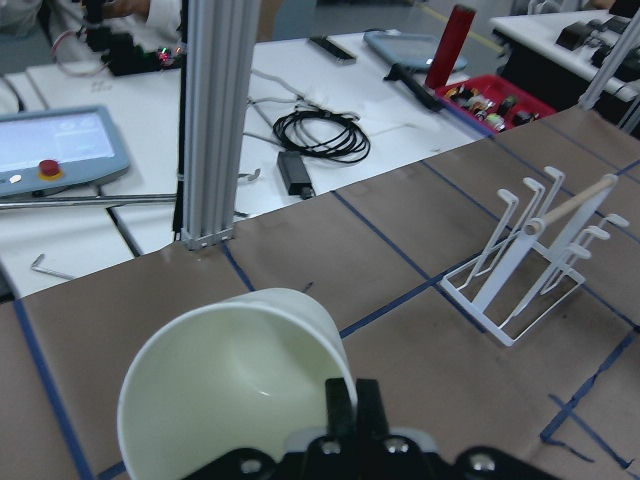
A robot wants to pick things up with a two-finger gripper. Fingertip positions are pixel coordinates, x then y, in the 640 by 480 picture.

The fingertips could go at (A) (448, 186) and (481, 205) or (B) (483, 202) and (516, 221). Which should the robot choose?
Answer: B

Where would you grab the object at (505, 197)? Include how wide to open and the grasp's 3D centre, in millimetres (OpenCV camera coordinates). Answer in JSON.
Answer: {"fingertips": [[480, 205], [514, 223]], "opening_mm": 51, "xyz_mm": [239, -37, 632]}

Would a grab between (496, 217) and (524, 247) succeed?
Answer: No

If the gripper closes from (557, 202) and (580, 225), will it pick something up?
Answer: Yes

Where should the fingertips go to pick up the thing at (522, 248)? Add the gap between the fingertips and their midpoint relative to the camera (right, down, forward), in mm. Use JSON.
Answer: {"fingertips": [[541, 208], [569, 238]], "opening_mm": 57, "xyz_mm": [307, -25, 613]}

